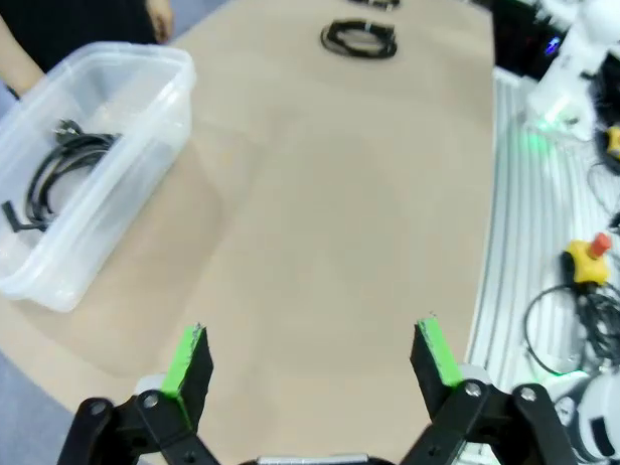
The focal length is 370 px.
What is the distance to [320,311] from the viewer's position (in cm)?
35.3

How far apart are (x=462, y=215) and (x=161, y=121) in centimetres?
36.9

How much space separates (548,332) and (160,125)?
64.4 centimetres

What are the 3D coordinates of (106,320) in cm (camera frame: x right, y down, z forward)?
(-20.9, 8.9, 32.6)

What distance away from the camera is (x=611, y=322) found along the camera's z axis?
50.6 cm

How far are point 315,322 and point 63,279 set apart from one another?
24.8 cm

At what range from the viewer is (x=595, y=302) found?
51.2cm

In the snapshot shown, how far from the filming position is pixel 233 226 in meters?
0.40

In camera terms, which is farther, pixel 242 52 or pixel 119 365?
pixel 242 52

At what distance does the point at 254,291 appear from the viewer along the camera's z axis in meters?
0.36

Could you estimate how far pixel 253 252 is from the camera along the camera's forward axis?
0.38 meters

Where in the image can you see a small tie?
(359,37)

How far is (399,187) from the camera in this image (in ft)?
1.45

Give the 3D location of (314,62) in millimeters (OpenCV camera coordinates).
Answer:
(7, -288, 574)

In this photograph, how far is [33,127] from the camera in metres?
0.36

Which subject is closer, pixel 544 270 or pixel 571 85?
pixel 544 270

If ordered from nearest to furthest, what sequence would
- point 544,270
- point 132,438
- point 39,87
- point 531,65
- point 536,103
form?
point 132,438, point 39,87, point 544,270, point 536,103, point 531,65

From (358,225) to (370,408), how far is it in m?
0.20

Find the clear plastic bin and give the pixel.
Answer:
(141, 104)
